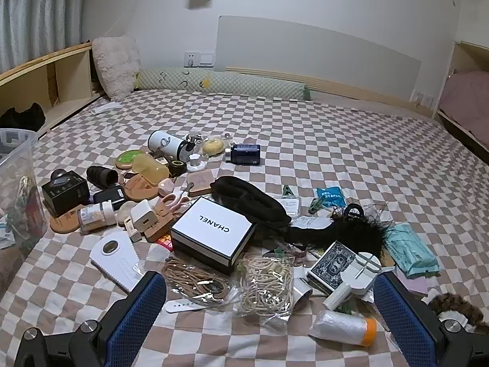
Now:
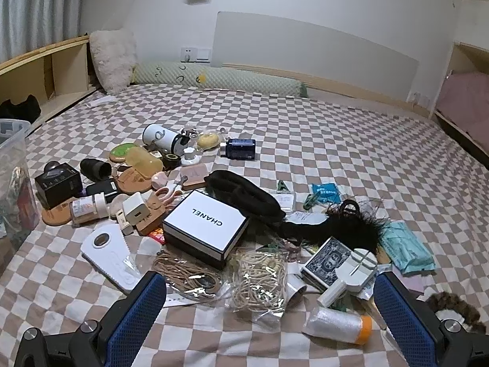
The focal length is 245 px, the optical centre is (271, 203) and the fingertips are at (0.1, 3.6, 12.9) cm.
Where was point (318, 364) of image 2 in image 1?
[324, 365]
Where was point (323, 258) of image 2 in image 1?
[328, 262]
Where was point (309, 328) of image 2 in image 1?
[315, 331]
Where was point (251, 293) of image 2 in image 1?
[258, 298]
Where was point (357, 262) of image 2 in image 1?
[362, 266]
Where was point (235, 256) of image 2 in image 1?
[242, 261]
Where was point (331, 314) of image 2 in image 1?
[336, 317]
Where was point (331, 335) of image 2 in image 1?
[337, 337]
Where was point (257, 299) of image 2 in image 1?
[265, 304]
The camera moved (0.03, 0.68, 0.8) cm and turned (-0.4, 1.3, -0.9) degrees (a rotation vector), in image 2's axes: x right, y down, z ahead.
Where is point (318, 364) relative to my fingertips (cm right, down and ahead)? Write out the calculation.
Same point in image 1: (324, 365)
Lens distortion: too large to triangulate
Depth by eye ≈ 25.9 cm
Right of the camera ≈ 6.0 cm
Down from the camera ≈ 20.5 cm
From the fingertips = (right, down, depth) − fingertips = (6.0, 20.5, 25.9) − (0.1, 3.6, 12.9) = (5.9, 16.9, 13.0) cm
Between the fingers? no
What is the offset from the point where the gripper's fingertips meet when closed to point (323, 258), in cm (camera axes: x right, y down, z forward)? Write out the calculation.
Same point in image 1: (328, 262)
Lens distortion: small
Corrected for the turn = (328, 262) rotated by (0.4, -1.3, 0.9) degrees = (321, 261)
Shift in y = 261 − 258 = 3 px, too small to triangulate
Depth by eye ≈ 37.9 cm
Right of the camera ≈ 8.4 cm
Down from the camera ≈ 8.9 cm
From the fingertips = (right, down, depth) − fingertips = (8.4, 8.9, 37.9) − (0.1, 3.6, 12.9) = (8.3, 5.3, 25.0) cm
Between the fingers? no
